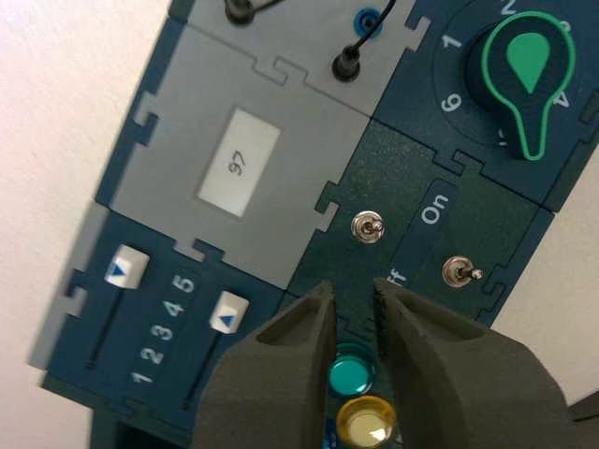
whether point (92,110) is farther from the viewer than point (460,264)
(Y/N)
Y

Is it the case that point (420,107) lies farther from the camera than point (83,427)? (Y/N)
N

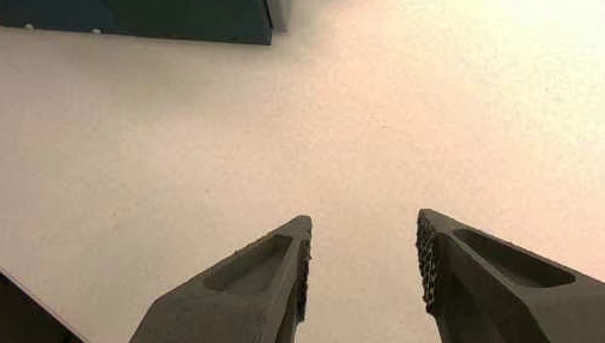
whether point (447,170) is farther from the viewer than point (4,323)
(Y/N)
N

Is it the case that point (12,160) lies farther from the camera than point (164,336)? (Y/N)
Y

